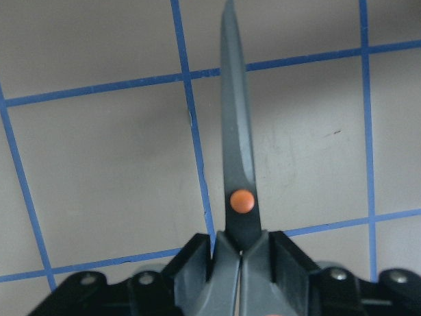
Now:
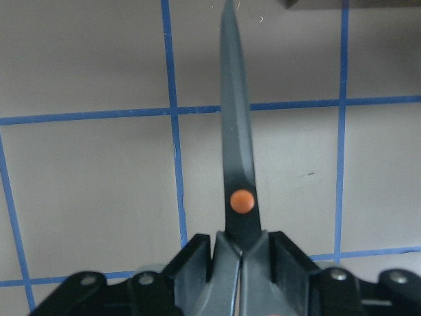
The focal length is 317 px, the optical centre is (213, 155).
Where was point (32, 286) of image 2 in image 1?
[54, 275]
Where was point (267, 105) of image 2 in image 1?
[284, 62]
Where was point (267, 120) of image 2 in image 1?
[286, 78]
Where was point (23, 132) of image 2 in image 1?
[32, 112]
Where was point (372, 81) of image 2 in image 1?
[395, 25]
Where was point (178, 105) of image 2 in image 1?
[190, 70]
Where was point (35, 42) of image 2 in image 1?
[37, 16]
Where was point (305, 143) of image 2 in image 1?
[329, 99]
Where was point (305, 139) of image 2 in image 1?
[328, 95]
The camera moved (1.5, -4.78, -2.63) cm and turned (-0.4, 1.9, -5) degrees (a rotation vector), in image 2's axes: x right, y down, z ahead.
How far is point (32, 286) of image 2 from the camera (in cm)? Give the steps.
Same point in image 1: (54, 275)
Lens distortion: small
With the camera's turn undone = (54, 275) rotated by (0.4, -1.9, 5) degrees = (31, 260)
Parallax in y = 260 - 286 = -26 px
Pixels from centre = 260 - 155 = 105 px
Depth = (focal length · move down - pixels from centre · move ahead) / parallax = (317 · (-4.78) - 105 · (-2.63)) / (-26) = (-1515.26 - (-276.15)) / (-26) = -1239.11 / (-26) = 47.7 cm
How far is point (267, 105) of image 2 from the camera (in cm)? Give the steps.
Same point in image 1: (284, 62)
Lens distortion: small
With the camera's turn undone = (284, 62) rotated by (0.4, -1.9, 5) degrees = (281, 66)
Parallax in y = 66 - 105 = -39 px
Pixels from centre = 66 - 155 = -89 px
Depth = (focal length · move down - pixels from centre · move ahead) / parallax = (317 · (-4.78) - (-89) · (-2.63)) / (-39) = (-1515.26 - 234.07) / (-39) = -1749.33 / (-39) = 44.9 cm
